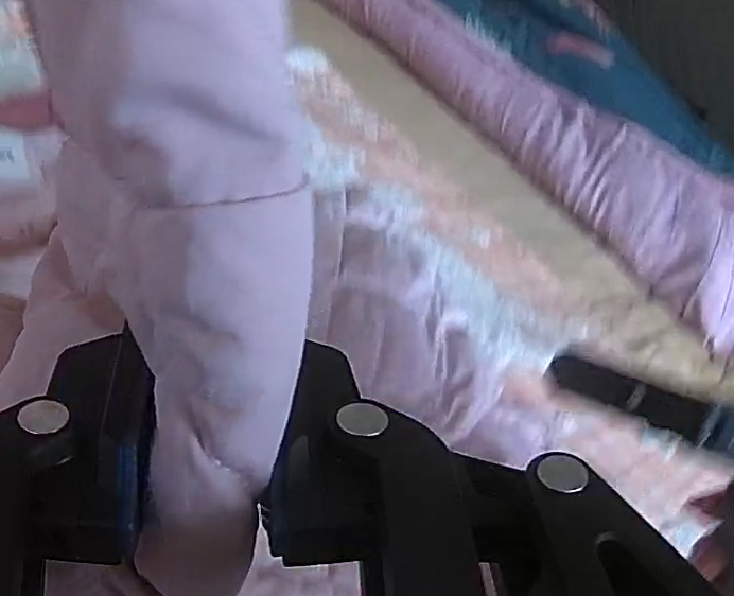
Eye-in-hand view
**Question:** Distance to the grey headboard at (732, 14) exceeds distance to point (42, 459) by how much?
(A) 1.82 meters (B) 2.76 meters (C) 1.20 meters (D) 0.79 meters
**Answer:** (C) 1.20 meters

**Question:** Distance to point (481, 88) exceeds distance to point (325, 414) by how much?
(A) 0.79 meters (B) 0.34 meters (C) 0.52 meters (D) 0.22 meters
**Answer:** (A) 0.79 meters

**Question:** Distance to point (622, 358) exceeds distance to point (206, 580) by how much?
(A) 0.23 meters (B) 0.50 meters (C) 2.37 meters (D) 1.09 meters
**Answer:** (B) 0.50 meters

